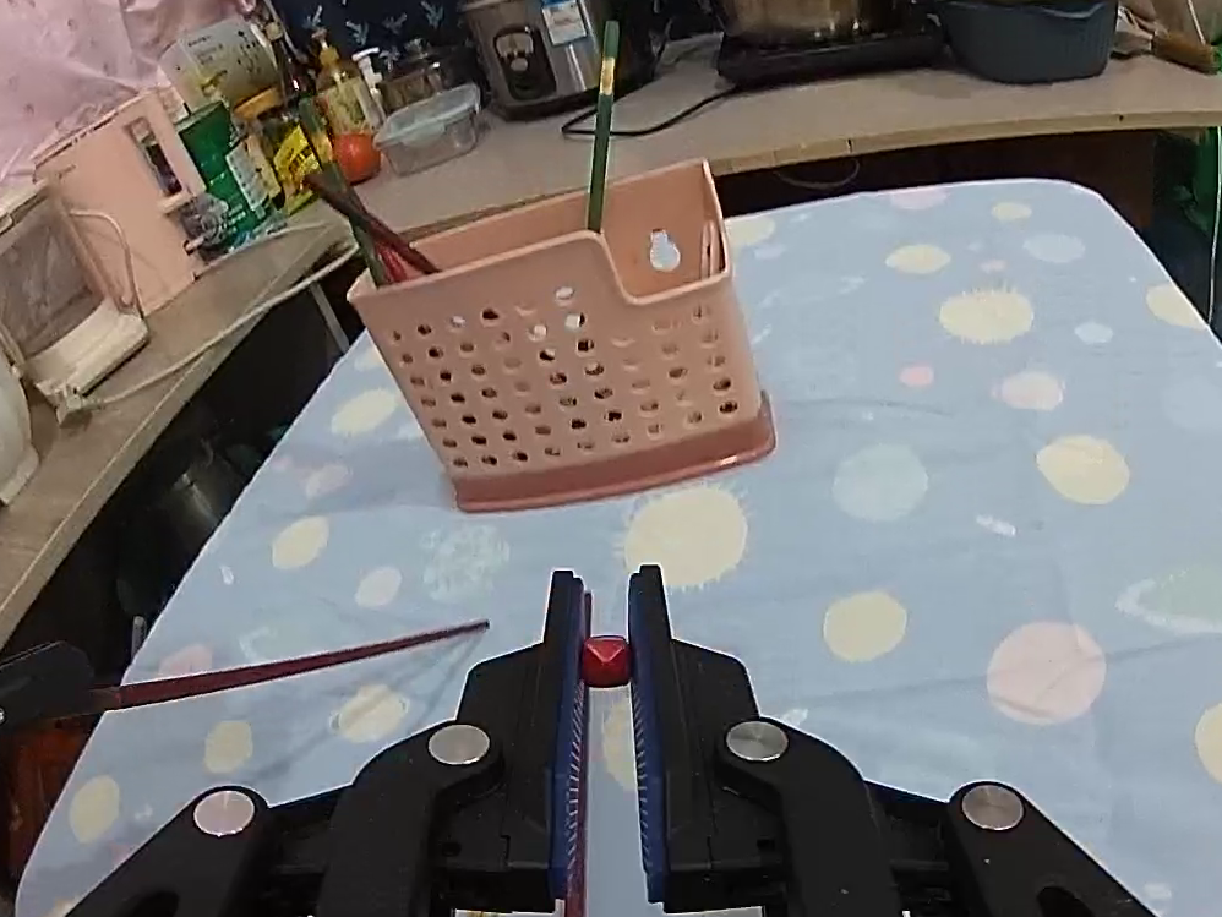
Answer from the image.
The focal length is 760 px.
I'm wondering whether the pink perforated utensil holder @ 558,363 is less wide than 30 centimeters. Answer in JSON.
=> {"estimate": true}
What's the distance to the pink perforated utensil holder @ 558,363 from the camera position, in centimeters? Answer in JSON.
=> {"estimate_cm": 36.7}
